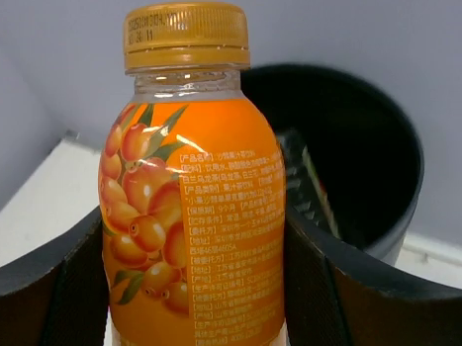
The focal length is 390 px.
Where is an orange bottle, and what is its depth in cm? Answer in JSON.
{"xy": [193, 209], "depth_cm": 9.5}
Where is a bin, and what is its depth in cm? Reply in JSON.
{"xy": [351, 159], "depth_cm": 41.2}
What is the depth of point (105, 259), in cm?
8.9
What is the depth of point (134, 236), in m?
0.104
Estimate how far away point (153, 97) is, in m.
0.110
